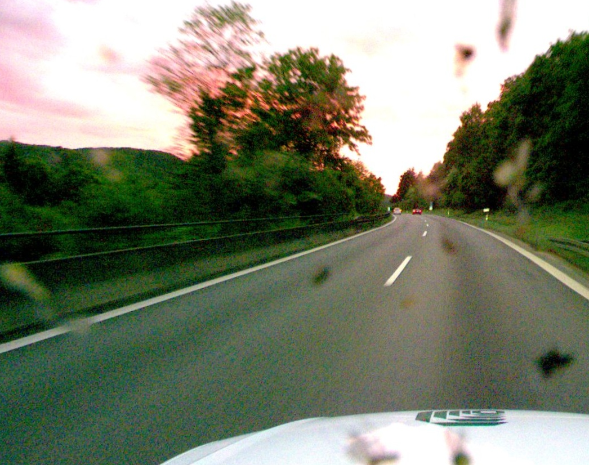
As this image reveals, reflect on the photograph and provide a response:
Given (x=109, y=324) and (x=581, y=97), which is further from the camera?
(x=581, y=97)

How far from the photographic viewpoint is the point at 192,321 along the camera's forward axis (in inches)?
331

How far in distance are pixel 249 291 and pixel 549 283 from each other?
5.91 m

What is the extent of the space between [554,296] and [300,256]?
10.3m

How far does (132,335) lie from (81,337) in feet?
1.78

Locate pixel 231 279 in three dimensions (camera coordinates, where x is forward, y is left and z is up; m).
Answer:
(12.97, 1.24, -1.00)

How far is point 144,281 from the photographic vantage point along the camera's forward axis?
36.0 feet

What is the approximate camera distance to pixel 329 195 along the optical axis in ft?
131

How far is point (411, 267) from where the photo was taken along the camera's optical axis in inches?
548

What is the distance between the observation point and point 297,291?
10695 millimetres

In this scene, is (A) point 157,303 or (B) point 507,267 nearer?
(A) point 157,303

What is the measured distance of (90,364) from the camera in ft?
20.8

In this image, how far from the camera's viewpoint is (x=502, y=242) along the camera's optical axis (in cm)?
2200

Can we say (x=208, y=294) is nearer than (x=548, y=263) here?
Yes

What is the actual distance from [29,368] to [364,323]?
3566 mm

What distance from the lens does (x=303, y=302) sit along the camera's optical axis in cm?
936

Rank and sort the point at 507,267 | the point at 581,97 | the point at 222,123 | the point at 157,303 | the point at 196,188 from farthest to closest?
the point at 222,123 > the point at 196,188 > the point at 581,97 > the point at 507,267 > the point at 157,303

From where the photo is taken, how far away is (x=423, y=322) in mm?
7321

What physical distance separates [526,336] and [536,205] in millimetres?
39638

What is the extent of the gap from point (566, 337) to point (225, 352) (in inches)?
152

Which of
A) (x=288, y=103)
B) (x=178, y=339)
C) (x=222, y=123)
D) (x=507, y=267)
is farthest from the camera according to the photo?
(x=288, y=103)

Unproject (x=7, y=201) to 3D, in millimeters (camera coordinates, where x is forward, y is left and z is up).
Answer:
(63435, 26571, 3294)

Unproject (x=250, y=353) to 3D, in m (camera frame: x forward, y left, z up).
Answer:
(6.35, 0.41, -1.27)
